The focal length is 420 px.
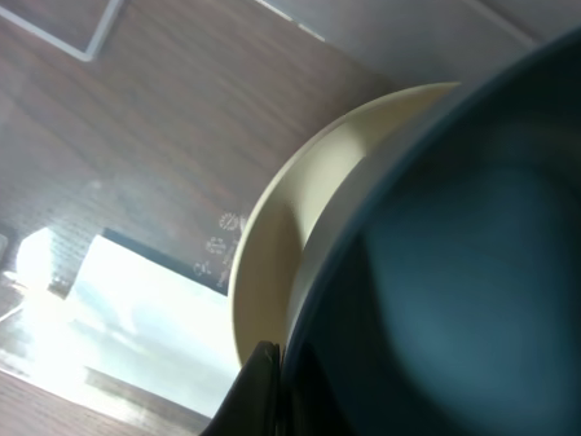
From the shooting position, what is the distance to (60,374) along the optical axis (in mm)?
232

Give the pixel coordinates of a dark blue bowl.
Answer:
(491, 276)

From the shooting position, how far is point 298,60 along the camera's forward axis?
211 mm

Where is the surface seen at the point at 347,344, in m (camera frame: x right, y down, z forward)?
(0.018, 0.040, 0.132)

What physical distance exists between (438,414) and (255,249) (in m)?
0.10

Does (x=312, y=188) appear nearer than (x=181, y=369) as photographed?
Yes

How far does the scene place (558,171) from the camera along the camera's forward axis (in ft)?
0.45

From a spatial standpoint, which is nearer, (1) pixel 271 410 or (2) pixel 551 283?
(1) pixel 271 410

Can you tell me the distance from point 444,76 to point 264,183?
10.9 centimetres

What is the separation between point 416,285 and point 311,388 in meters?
0.08

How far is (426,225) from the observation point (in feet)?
0.45

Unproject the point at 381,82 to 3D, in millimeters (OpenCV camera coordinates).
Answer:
(47, -70, 218)

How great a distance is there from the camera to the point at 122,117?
20.9 cm

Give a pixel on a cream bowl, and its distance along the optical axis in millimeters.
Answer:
(272,237), 197 millimeters

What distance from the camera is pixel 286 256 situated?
0.20 metres

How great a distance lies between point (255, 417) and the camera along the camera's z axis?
60 mm

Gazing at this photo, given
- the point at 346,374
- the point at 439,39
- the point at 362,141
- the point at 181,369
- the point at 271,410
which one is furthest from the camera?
the point at 181,369

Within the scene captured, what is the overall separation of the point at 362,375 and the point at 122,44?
0.607ft

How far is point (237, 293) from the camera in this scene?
0.19 m
